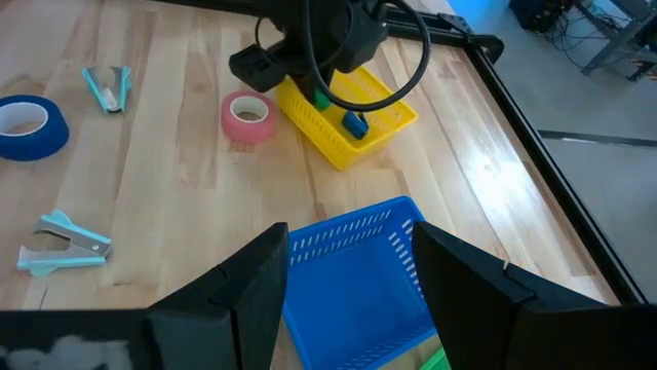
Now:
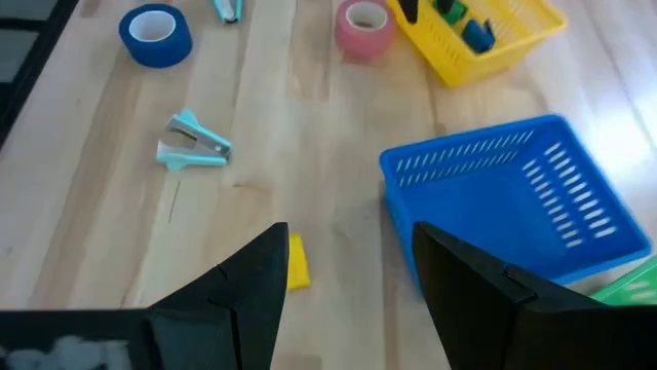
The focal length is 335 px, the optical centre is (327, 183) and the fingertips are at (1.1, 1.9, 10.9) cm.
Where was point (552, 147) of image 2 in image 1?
[407, 221]
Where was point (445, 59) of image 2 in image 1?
[331, 148]
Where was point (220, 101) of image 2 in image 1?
[99, 194]
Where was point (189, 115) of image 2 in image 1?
[60, 215]
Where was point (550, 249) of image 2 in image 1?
[409, 312]
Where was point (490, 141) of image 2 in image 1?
[358, 221]
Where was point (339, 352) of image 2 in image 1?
out of view
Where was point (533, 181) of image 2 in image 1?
[397, 249]
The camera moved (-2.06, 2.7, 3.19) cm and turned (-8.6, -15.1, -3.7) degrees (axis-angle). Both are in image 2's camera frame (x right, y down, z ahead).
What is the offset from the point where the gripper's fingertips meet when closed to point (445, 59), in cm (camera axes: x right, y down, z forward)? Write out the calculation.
In image 1: (331, 148)
Lens distortion: small
Without the rotation = (331, 148) rotated by (8.6, 15.1, 3.7) degrees = (427, 97)
Parallax in y = 97 - 59 = 38 px
Pixels from centre = 97 - 183 = -86 px
Depth = (focal length * move down - pixels from centre * move ahead) / parallax = (335 * 2.7 - (-86) * 3.19) / 38 = (904.5 - (-274.34)) / 38 = 1178.84 / 38 = 31.0 cm
Right of the camera = (x - centre x) * depth / focal length = (445 - 327) * 31.0 / 335 = 10.9 cm
Down from the camera = (y - centre y) * depth / focal length = (59 - 183) * 31.0 / 335 = -11.5 cm
From the fingertips = (right, down, depth) - fingertips = (10.9, -11.5, 31.0) - (1.1, 1.9, 10.9) = (9.8, -13.4, 20.1) cm
Would closing now pinch that exact spot? no
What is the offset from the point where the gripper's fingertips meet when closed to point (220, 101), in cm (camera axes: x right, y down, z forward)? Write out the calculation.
In image 1: (99, 194)
Lens distortion: small
Without the rotation = (99, 194) rotated by (8.6, 15.1, 3.7) degrees = (211, 135)
Parallax in y = 135 - 101 = 34 px
Pixels from centre = 135 - 183 = -48 px
Depth = (focal length * move down - pixels from centre * move ahead) / parallax = (335 * 2.7 - (-48) * 3.19) / 34 = (904.5 - (-153.12)) / 34 = 1057.62 / 34 = 31.1 cm
Right of the camera = (x - centre x) * depth / focal length = (220 - 327) * 31.1 / 335 = -9.9 cm
Down from the camera = (y - centre y) * depth / focal length = (101 - 183) * 31.1 / 335 = -7.6 cm
From the fingertips = (right, down, depth) - fingertips = (-9.9, -7.6, 31.1) - (1.1, 1.9, 10.9) = (-11.0, -9.5, 20.2) cm
Would closing now pinch that exact spot? no
